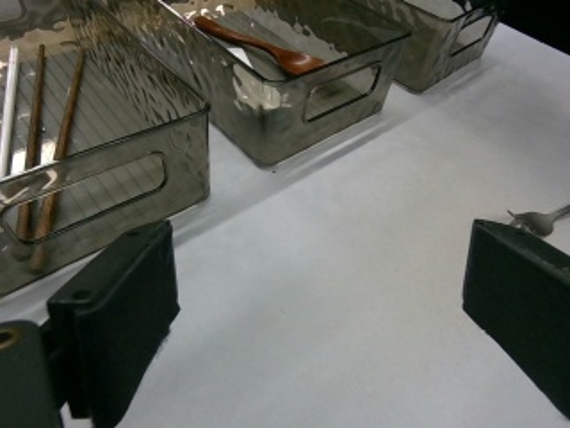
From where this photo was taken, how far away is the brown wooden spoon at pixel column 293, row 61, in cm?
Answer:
37.5 centimetres.
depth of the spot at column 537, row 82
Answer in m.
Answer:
0.442 metres.
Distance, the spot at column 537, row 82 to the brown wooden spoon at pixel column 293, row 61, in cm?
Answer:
29.3 centimetres.
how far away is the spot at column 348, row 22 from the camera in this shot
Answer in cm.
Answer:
35.7 centimetres.
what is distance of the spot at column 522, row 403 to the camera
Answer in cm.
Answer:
20.9 centimetres.
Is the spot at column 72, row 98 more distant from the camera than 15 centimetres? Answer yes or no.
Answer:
Yes.
